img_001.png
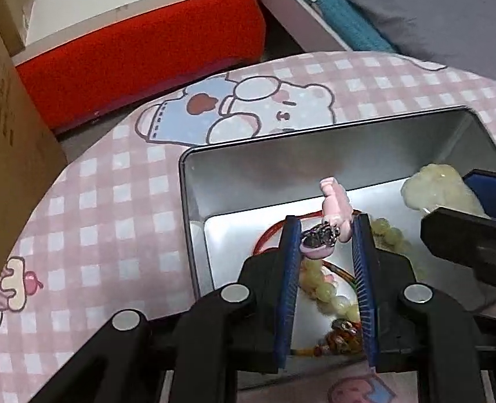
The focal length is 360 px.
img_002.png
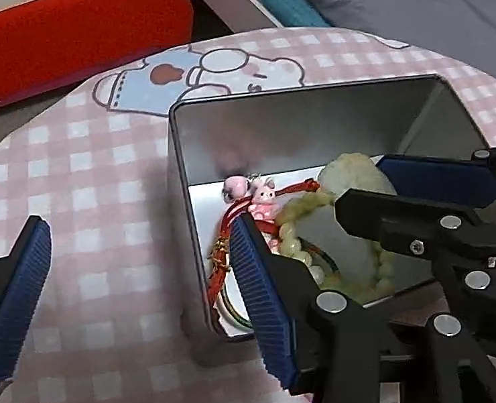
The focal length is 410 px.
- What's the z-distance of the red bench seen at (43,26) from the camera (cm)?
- ~84.5 cm
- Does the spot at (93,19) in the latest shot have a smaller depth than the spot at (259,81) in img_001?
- No
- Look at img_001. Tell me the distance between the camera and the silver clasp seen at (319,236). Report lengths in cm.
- ~11.5 cm
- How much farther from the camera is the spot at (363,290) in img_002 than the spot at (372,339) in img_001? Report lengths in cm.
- 10.7 cm
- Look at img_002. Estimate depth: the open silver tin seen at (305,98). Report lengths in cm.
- ~17.4 cm
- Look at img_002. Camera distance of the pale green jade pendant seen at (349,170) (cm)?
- ~16.6 cm
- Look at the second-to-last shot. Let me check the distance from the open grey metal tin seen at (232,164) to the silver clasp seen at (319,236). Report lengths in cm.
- ~5.8 cm
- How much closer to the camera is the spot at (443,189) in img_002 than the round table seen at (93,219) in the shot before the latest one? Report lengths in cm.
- 4.6 cm
